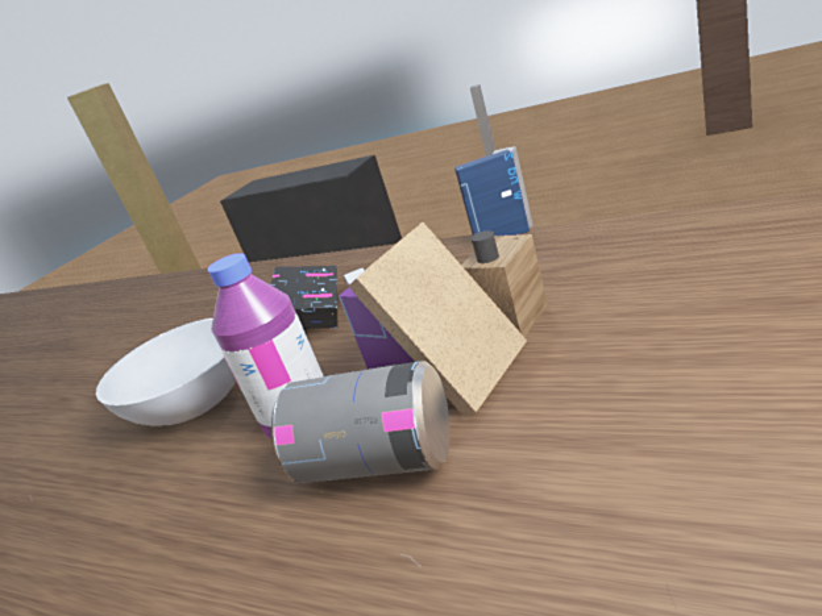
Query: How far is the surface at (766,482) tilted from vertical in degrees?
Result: 90
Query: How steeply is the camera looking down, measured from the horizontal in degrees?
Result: 26
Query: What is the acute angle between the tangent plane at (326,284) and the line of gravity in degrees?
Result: 72
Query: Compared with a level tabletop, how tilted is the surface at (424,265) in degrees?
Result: 59
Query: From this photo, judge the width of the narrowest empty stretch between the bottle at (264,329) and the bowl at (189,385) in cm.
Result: 3.5
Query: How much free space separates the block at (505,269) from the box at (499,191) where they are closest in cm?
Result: 15.7
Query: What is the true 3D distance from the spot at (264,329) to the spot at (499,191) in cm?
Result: 36.7
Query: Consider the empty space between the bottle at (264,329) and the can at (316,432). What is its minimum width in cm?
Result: 2.3
